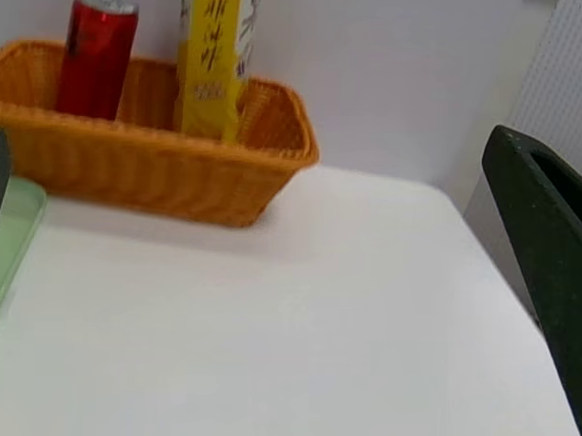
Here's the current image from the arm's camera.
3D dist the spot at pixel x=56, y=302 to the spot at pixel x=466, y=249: 41.5 cm.
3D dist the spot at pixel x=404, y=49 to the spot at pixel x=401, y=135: 9.8 cm.
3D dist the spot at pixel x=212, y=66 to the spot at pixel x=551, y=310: 45.0 cm.
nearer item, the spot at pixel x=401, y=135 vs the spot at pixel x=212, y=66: The spot at pixel x=212, y=66.
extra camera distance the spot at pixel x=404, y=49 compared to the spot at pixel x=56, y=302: 24.5 cm.
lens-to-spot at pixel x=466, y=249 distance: 66.0 cm.
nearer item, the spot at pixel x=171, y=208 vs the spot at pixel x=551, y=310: The spot at pixel x=551, y=310.
